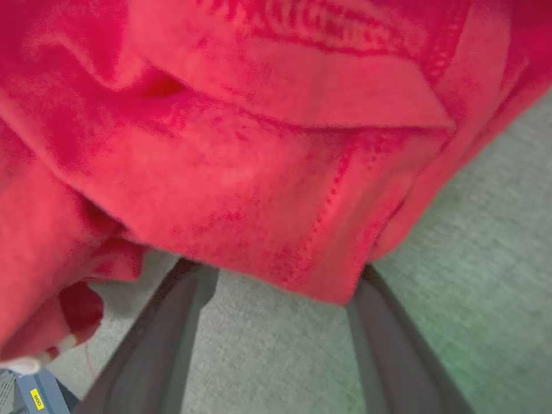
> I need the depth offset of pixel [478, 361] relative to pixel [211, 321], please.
around -0.9 inches
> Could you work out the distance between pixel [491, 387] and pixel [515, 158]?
around 2.6 inches
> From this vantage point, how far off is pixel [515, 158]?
around 2.8 inches
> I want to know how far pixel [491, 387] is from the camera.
around 3.2 inches
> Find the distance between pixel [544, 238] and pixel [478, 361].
around 1.5 inches
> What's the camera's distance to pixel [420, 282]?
around 3.2 inches
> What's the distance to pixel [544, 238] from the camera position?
around 2.8 inches
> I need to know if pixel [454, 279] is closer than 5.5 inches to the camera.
yes
